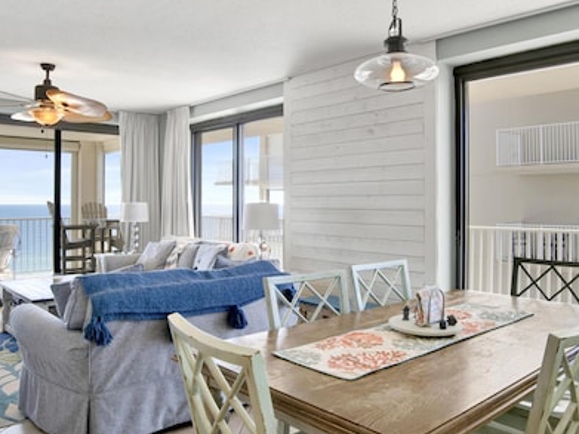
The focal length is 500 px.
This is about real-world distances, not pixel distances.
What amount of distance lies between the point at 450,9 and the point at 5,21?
10.1 feet

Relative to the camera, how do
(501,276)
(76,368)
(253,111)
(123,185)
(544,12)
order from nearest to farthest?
(76,368) < (544,12) < (501,276) < (253,111) < (123,185)

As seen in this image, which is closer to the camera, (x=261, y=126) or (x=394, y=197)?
(x=394, y=197)

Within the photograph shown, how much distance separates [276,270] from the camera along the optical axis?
3.25m

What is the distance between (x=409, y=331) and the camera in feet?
6.47

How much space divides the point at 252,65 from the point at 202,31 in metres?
0.96

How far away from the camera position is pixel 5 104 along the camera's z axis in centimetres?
635

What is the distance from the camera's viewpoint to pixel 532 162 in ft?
18.1

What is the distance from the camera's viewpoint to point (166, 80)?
5.33 m

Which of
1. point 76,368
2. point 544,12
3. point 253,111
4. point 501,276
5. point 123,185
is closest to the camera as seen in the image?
point 76,368

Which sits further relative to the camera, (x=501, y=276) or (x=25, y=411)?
(x=501, y=276)

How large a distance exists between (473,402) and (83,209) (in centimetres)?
726

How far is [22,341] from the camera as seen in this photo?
3068 millimetres

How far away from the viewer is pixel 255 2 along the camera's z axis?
3152mm

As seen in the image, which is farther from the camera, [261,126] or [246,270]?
[261,126]

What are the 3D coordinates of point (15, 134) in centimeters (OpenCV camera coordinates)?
(-367, -113, 702)

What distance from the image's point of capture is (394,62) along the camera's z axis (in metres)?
2.11

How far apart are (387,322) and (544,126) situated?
14.6 feet

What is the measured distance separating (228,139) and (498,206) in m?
3.63

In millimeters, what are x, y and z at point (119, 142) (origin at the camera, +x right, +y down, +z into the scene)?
(-2564, -1135, 7766)

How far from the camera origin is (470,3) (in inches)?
120

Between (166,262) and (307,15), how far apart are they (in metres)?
3.09

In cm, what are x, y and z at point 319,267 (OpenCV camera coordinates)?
(30, 49, 484)
